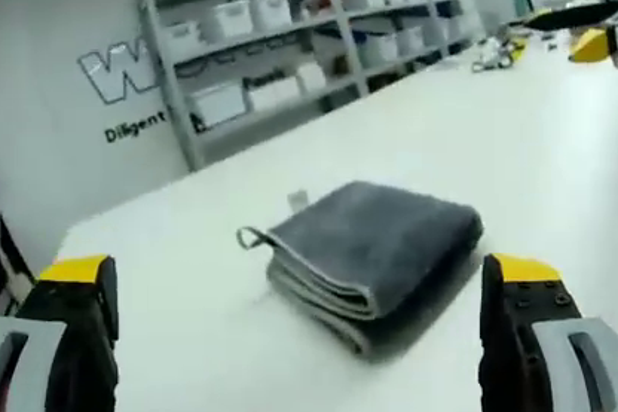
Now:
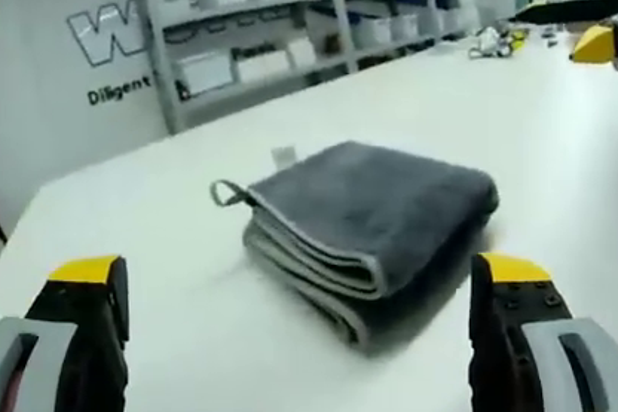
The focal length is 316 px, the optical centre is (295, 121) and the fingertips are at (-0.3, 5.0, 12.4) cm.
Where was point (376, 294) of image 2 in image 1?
[372, 316]
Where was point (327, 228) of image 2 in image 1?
[335, 262]
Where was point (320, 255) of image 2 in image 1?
[328, 285]
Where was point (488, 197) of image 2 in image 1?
[472, 227]
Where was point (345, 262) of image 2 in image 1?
[346, 292]
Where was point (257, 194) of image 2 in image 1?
[276, 236]
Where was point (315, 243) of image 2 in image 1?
[324, 276]
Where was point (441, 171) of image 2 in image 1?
[431, 207]
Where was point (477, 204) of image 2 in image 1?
[461, 235]
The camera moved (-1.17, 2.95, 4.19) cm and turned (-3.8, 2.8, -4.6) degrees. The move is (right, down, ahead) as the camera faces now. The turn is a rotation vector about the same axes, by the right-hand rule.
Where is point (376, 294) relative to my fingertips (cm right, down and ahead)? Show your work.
Same point in image 1: (372, 316)
Lens distortion: significant, but it mostly cancels in the depth
Without the rotation = (372, 316) rotated by (3.8, -2.8, 4.6) degrees = (339, 291)
Parallax in x = 339 - 376 = -37 px
Pixels from centre = 339 - 295 = 44 px
Depth = (focal length * move right - pixels from centre * move ahead) / parallax = (316 * (-1.17) - 44 * 4.19) / (-37) = (-369.72 - 184.36) / (-37) = -554.08 / (-37) = 15.0 cm
Right of the camera ~ 4.5 cm
Down from the camera ~ 9.5 cm
Offset = (right, down, depth) - fingertips = (4.5, 9.5, 15.0) - (-0.3, 5.0, 12.4) = (4.8, 4.5, 2.6) cm
If I closed now, would that point be between the fingertips? no
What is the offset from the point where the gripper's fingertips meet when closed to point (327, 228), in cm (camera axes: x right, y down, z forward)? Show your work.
Same point in image 1: (335, 262)
Lens distortion: too large to triangulate
Depth by eye ~ 20.4 cm
Right of the camera ~ 2.2 cm
Down from the camera ~ 7.2 cm
Offset = (right, down, depth) - fingertips = (2.2, 7.2, 20.4) - (-0.3, 5.0, 12.4) = (2.5, 2.2, 8.0) cm
If I closed now, would that point be between the fingertips? no
